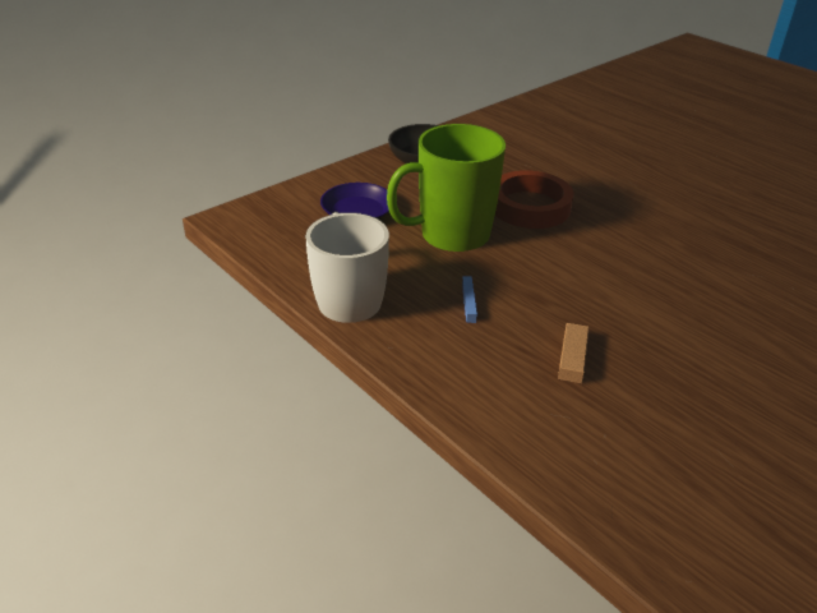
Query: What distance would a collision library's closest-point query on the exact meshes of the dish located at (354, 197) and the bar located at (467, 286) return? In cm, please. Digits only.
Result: 14
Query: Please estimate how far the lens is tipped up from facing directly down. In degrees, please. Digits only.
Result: 52
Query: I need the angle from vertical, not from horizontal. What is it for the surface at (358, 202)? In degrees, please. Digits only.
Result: 89
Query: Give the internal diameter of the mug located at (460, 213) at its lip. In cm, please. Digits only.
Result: 9
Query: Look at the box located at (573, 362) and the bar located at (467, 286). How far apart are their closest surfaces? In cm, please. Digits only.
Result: 9
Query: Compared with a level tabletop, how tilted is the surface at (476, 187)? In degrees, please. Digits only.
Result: 88
